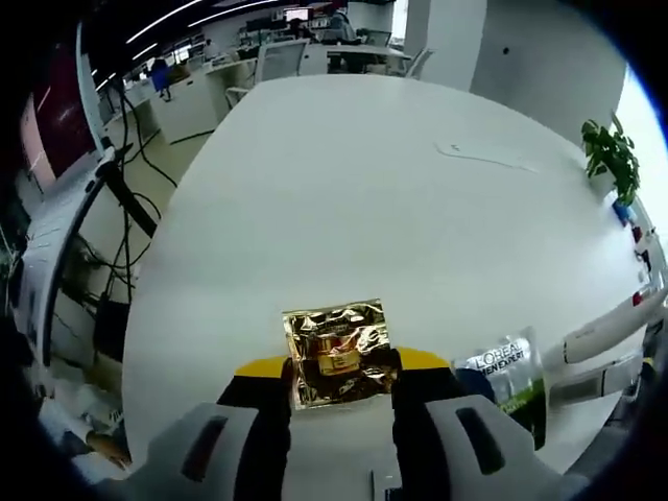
**Question:** Camera-to-worktop at (355, 188) range (centimeters)? Format: JSON
**Answer:** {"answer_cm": 26.8}

**Question:** Tell me the distance between the camera and the gold foil sachet at (337, 352). In centimeters, please. Format: JSON
**Answer:** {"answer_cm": 11.9}

**Question:** Which has the larger distance to the camera, the spot at (192, 190) or the spot at (438, 98)? Format: JSON
**Answer:** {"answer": "spot at (438, 98)"}

